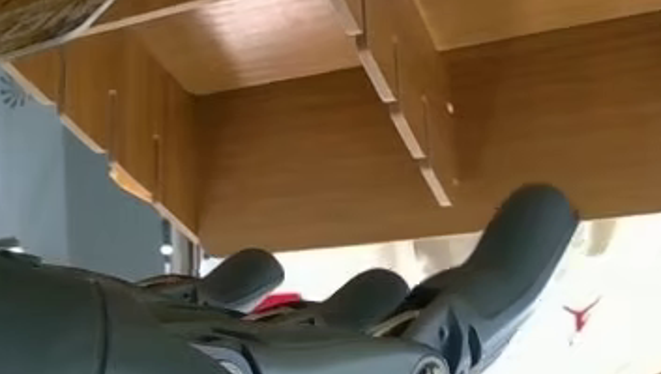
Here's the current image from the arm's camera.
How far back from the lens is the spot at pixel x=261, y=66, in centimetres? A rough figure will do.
29 centimetres.

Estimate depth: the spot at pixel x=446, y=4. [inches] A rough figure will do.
Its depth is about 10 inches.

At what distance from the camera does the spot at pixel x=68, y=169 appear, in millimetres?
1203 millimetres from the camera.

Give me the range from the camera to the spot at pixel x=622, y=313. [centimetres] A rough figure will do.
Close to 88 centimetres.

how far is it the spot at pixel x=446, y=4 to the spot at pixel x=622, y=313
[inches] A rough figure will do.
About 28 inches apart.

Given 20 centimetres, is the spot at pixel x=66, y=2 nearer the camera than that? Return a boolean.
True

